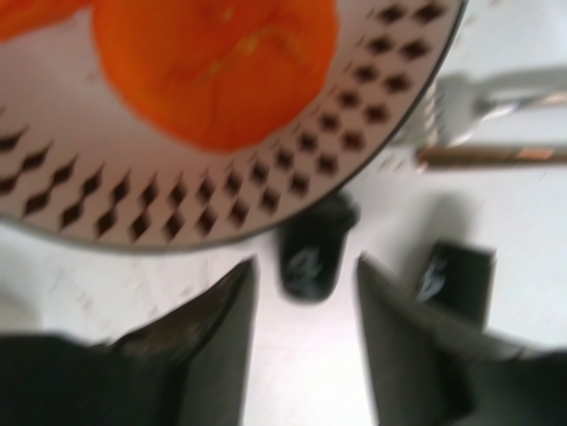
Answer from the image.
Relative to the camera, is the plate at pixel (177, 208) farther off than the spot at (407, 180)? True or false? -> False
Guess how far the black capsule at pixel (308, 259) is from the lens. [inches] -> 5.5
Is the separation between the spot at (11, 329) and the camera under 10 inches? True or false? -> True
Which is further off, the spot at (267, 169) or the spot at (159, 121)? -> spot at (267, 169)
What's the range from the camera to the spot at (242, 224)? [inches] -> 4.6
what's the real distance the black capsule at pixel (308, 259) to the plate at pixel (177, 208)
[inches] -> 2.1
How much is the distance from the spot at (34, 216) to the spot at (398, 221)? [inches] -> 5.5
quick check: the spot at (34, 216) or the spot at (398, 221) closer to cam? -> spot at (34, 216)
